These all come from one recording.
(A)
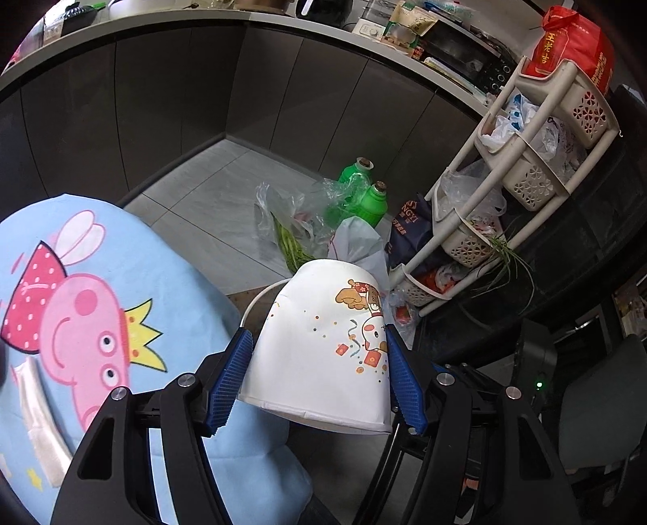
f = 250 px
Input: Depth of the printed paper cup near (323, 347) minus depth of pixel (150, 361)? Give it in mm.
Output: -44 millimeters
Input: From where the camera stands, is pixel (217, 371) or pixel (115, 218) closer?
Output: Pixel (217, 371)
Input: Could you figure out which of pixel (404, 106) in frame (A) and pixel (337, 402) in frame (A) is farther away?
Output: Pixel (404, 106) in frame (A)
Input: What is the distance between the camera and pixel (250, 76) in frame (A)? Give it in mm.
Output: 905 millimeters
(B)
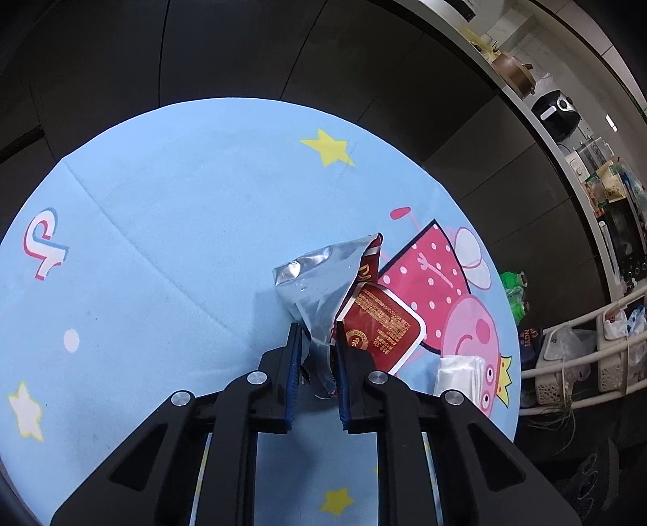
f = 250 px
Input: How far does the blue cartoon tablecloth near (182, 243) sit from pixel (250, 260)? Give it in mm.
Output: 43 millimeters
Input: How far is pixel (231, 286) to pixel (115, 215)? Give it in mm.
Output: 93 millimeters
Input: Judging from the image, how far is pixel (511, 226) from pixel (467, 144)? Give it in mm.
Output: 491 millimeters
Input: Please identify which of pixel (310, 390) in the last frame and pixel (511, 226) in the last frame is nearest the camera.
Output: Pixel (310, 390) in the last frame
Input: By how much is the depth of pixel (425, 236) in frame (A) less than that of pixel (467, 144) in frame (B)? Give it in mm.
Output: 230 millimeters
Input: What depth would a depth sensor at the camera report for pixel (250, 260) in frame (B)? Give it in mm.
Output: 145 millimeters
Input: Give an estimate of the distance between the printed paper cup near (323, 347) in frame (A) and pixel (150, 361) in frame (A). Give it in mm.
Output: 142 millimeters
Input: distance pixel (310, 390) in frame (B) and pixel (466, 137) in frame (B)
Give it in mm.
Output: 1422 millimeters
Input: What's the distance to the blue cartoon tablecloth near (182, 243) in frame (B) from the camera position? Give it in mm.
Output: 131 millimeters
